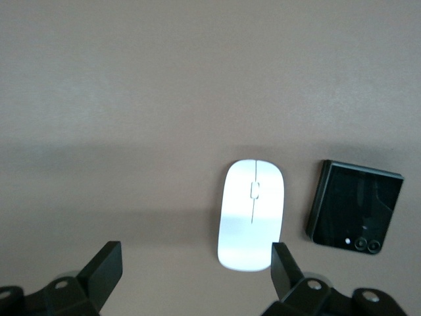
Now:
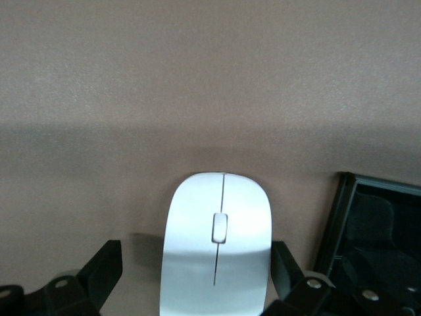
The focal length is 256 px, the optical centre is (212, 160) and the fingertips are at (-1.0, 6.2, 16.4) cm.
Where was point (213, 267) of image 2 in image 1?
[251, 213]
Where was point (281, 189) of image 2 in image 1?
[288, 170]
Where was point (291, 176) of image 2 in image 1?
[294, 162]
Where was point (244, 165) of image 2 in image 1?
[266, 156]
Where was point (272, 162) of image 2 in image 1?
[283, 154]
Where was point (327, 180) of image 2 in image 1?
[315, 164]
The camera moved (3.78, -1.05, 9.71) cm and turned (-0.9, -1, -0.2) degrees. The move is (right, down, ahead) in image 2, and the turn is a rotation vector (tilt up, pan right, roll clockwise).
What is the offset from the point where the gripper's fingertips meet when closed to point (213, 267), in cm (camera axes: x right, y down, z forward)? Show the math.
Same point in image 1: (251, 213)
Lens distortion: small
Corrected for the turn = (251, 213) rotated by (0.9, 1, 0.2) degrees = (255, 209)
Parallax in y = 209 − 267 = -58 px
Pixels from centre = 209 − 160 = 49 px
Depth = (focal length × move down − pixels from centre × move ahead) / parallax = (256 × (-1.05) − 49 × 9.71) / (-58) = (-268.8 − 475.79) / (-58) = -744.59 / (-58) = 12.8 cm
Right of the camera = (x − centre x) × depth / focal length = (213 − 212) × 12.8 / 256 = 0.1 cm
Down from the camera = (y − centre y) × depth / focal length = (267 − 160) × 12.8 / 256 = 5.4 cm
From the fingertips = (right, down, depth) − fingertips = (0.1, 5.4, 12.8) − (-1.0, 6.2, 16.4) = (1.1, -0.8, -3.6) cm
Would the fingertips close on that exact spot? maybe
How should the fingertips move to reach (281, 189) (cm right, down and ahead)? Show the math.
Same point in image 1: (288, 170)
Lens distortion: small
Corrected for the turn = (288, 170) rotated by (0.9, 1, 0.2) degrees = (293, 166)
Parallax in y = 166 − 189 = -23 px
Pixels from centre = 166 − 160 = 6 px
Depth = (focal length × move down − pixels from centre × move ahead) / parallax = (256 × (-1.05) − 6 × 9.71) / (-23) = (-268.8 − 58.26) / (-23) = -327.06 / (-23) = 14.2 cm
Right of the camera = (x − centre x) × depth / focal length = (281 − 212) × 14.2 / 256 = 3.8 cm
Down from the camera = (y − centre y) × depth / focal length = (189 − 160) × 14.2 / 256 = 1.6 cm
From the fingertips = (right, down, depth) − fingertips = (3.8, 1.6, 14.2) − (-1.0, 6.2, 16.4) = (4.8, -4.6, -2.2) cm
Would the fingertips close on that exact spot? no
